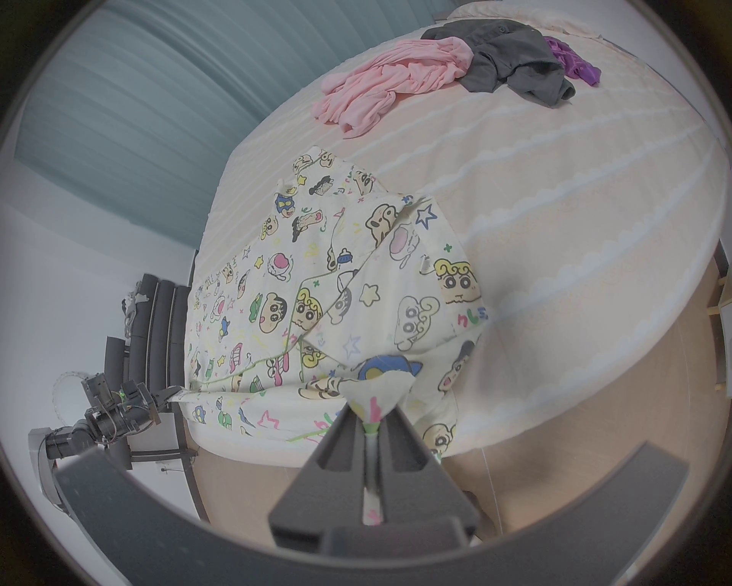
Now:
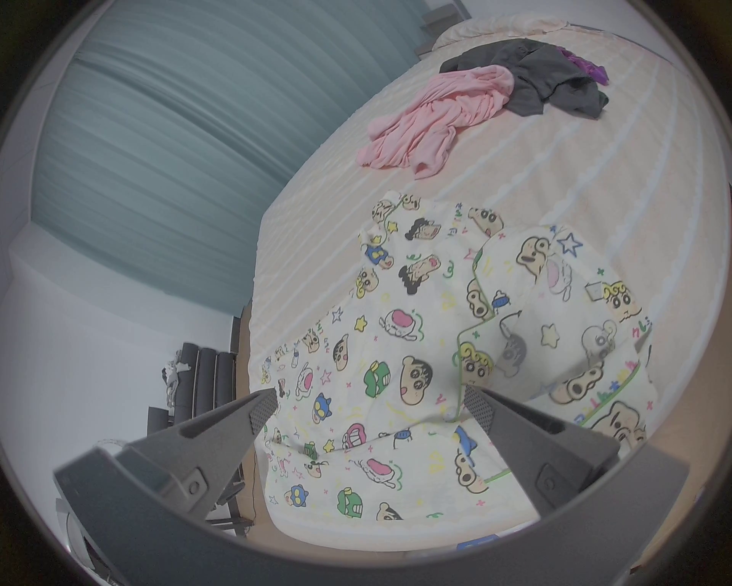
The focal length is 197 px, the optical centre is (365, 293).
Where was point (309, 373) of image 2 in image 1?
[222, 300]
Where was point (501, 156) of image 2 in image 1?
[422, 126]
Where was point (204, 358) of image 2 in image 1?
[162, 290]
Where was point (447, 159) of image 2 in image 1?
[377, 123]
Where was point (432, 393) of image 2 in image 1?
[282, 326]
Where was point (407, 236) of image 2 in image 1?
[311, 190]
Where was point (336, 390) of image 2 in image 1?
[234, 315]
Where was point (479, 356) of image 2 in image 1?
[310, 301]
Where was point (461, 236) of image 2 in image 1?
[344, 196]
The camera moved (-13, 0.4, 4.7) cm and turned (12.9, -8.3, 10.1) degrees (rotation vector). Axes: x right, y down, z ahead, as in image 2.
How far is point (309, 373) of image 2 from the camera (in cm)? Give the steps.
Match in image 1: (222, 300)
Lens distortion: too large to triangulate
Estimated depth: about 32.6 cm
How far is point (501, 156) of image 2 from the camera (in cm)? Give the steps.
Match in image 1: (422, 126)
Lens distortion: too large to triangulate
Estimated depth: about 23.2 cm
